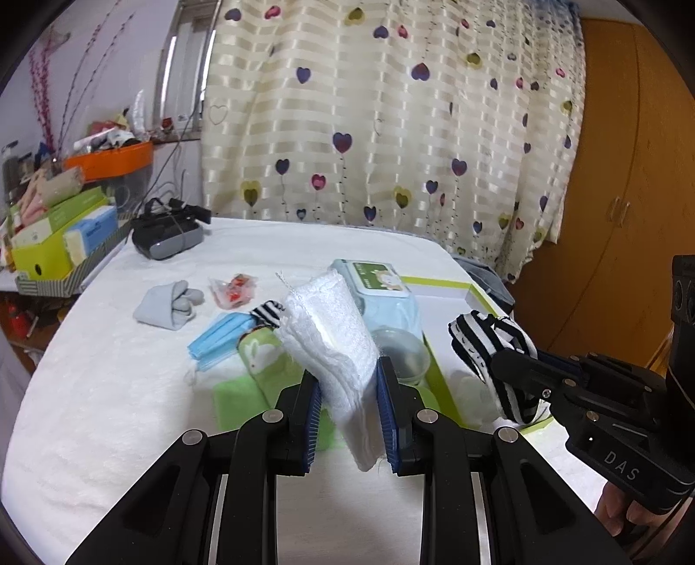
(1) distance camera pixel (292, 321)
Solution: That's 3.8 inches.
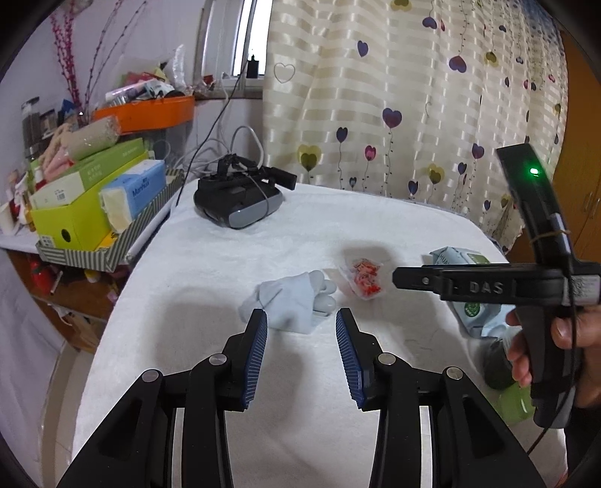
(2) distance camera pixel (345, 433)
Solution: That's 5.8 inches.
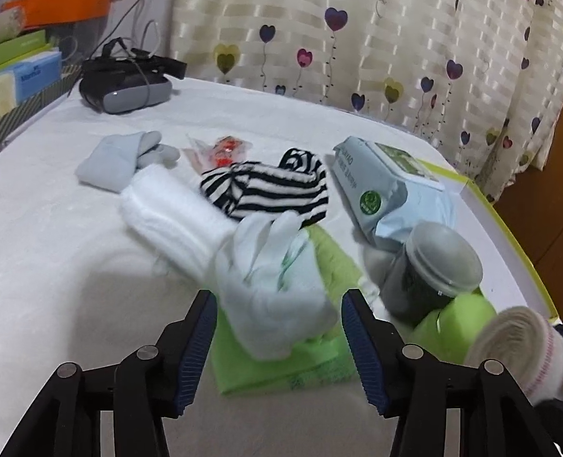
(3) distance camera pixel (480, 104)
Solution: That's 29.2 inches.
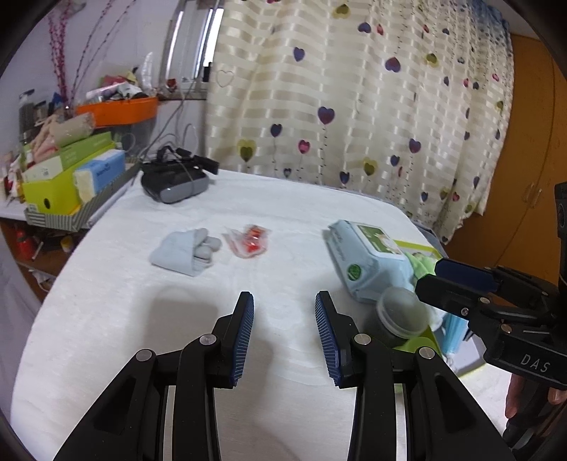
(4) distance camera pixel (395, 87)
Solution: That's 21.9 inches.
